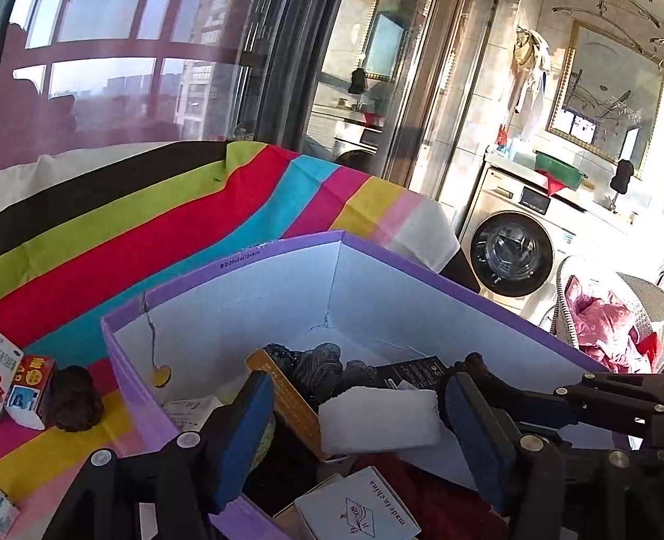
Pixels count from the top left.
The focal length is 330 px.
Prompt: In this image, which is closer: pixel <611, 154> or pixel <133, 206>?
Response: Pixel <133, 206>.

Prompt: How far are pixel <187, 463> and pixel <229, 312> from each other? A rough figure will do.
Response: ~186 mm.

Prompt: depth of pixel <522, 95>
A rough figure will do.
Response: ~1537 mm.

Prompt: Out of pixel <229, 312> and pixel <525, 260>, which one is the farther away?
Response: Pixel <525, 260>.

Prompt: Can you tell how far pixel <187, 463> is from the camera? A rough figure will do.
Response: ~64 mm.

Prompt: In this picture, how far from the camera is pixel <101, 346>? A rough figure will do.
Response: ~257 mm.

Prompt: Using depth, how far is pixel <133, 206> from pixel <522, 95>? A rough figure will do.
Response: ~2096 mm.

